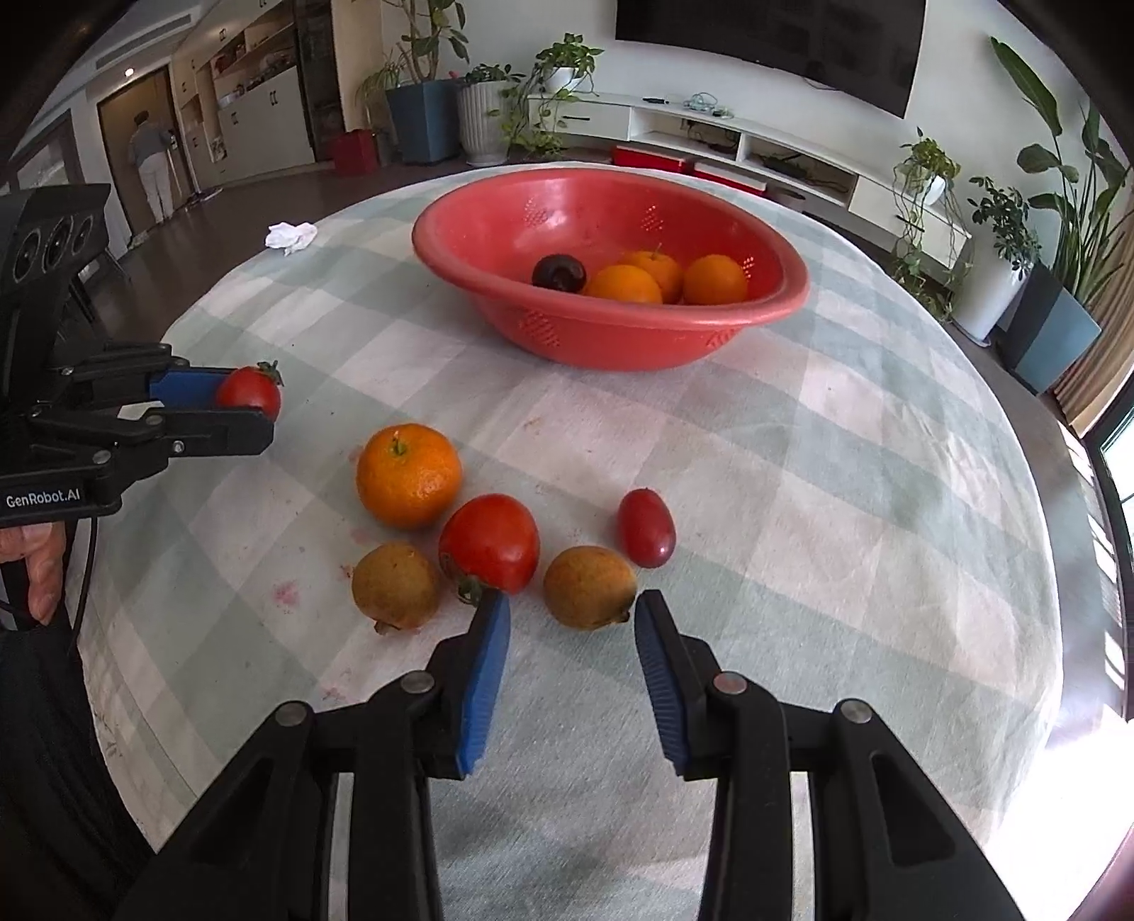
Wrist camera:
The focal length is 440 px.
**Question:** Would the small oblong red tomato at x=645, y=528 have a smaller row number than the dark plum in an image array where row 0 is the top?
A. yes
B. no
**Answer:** B.

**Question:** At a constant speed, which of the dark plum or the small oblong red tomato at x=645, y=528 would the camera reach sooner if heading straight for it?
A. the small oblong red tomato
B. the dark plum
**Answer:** A.

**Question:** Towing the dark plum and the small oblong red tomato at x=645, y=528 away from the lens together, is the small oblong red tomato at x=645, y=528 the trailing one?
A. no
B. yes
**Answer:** B.

